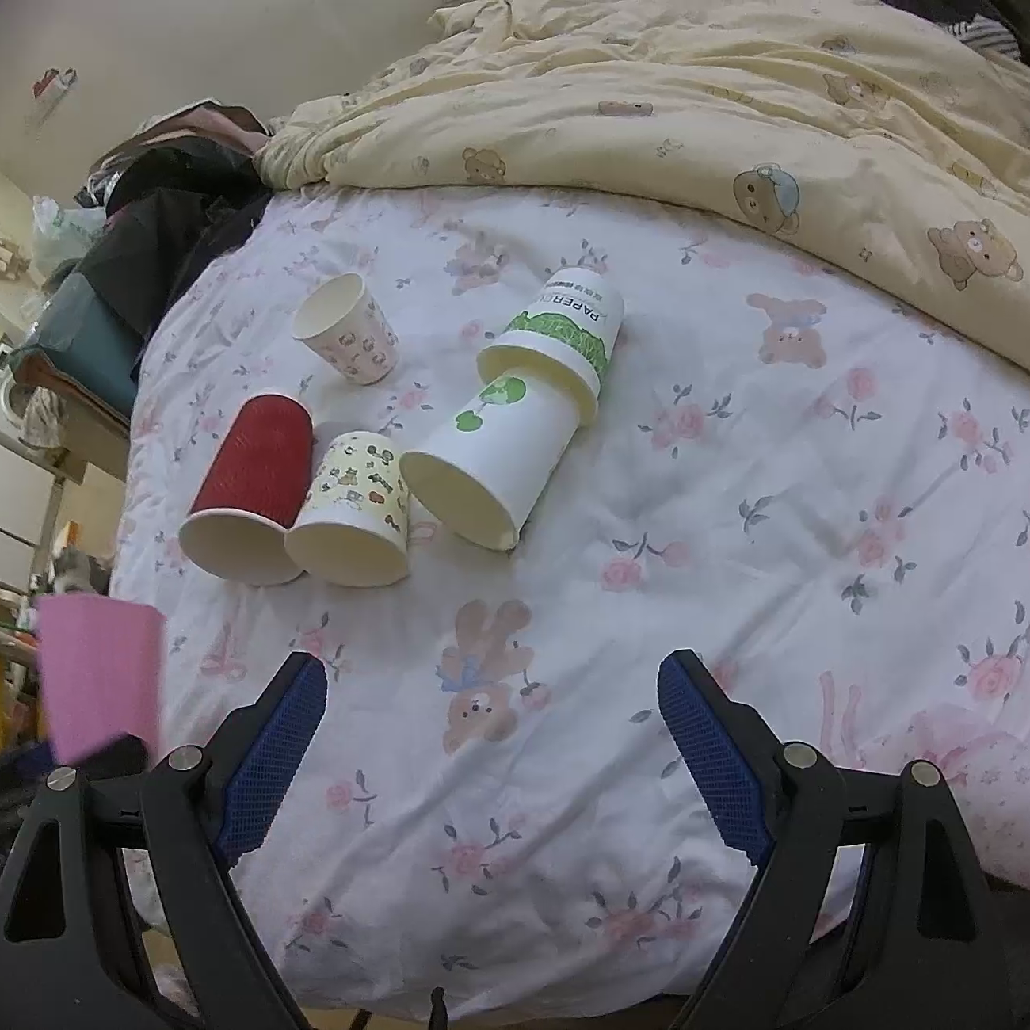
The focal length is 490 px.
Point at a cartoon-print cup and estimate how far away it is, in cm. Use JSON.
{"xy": [352, 508], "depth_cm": 24.1}
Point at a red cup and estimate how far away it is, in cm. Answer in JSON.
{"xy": [249, 492], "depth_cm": 26.5}
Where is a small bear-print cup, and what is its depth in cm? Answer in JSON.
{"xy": [348, 329], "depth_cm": 31.5}
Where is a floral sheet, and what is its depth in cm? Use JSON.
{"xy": [788, 508], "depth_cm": 20.4}
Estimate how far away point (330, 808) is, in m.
0.23
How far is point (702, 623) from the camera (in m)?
0.20
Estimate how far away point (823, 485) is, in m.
0.20
